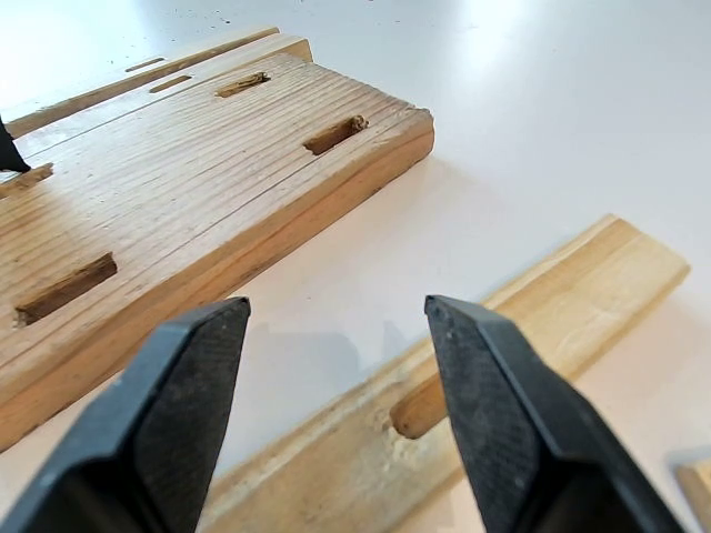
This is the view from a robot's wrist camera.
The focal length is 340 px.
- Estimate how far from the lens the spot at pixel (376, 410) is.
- 0.101 m
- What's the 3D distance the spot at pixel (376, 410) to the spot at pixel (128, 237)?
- 0.118 m
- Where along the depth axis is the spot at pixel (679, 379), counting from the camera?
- 0.114 m
